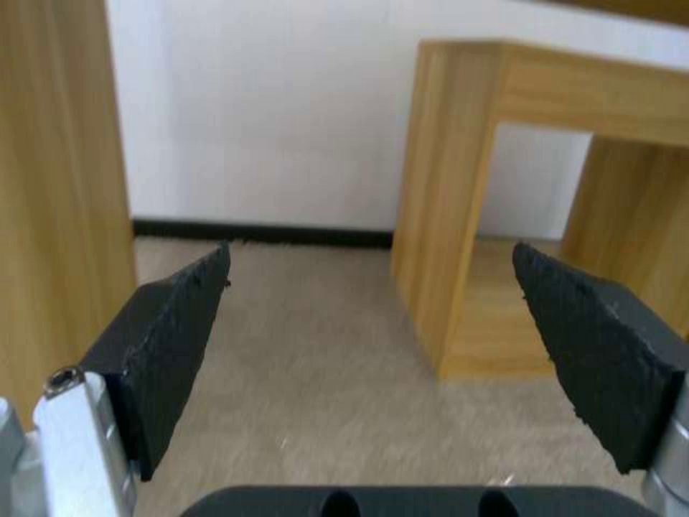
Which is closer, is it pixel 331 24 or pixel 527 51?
pixel 527 51

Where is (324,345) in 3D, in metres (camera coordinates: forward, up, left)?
(0.731, -0.138, 0.043)

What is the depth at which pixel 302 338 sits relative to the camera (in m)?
0.743

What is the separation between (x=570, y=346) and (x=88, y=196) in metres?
0.657

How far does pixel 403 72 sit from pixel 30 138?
2.717ft

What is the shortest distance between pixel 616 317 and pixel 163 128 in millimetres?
1037

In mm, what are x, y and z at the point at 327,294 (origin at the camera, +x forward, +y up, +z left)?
(879, -69, 42)

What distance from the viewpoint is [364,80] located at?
95.8 centimetres

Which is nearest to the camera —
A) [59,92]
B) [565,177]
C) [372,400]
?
[59,92]

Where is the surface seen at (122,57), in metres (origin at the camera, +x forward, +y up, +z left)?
(0.847, 0.375, 0.551)

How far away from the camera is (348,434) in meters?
0.571

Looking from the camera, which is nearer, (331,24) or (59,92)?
(59,92)

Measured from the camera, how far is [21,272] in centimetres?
41.7

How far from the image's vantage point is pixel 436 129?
2.365 feet

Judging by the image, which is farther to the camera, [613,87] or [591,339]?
[613,87]

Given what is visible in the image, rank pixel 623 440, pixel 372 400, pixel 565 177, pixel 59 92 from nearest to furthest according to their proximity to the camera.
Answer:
pixel 623 440 < pixel 59 92 < pixel 372 400 < pixel 565 177

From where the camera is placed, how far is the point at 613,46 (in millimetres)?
1029

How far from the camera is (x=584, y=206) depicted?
990 mm

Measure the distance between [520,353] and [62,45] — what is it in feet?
2.850

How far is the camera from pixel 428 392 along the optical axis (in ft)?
2.175

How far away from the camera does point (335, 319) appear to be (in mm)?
804

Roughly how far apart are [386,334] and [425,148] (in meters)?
0.329

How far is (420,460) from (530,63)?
494mm
